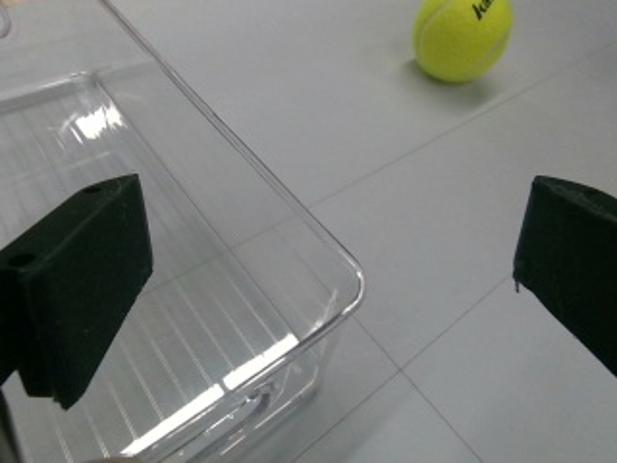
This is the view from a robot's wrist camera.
Along the viewing direction, how far away is the ball located at (461, 35) in centimeters?
27.0cm

Find the depth of the surface at (66, 375). (in centimeters)
6.8cm

Distance of the ball located at (461, 35) relative to the surface at (180, 404) in centimeters?
26.7cm

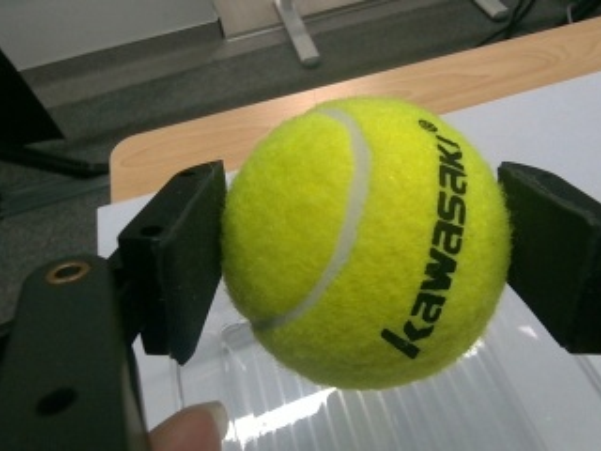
Along the viewing direction, how far away is the surface at (0, 284) in centimeters?
114.2cm

Find the depth of the ball located at (363, 237). (in centimeters)
8.0cm

Distance of the surface at (314, 339) relative to the ball located at (363, 237) in centimeters?
2.5cm

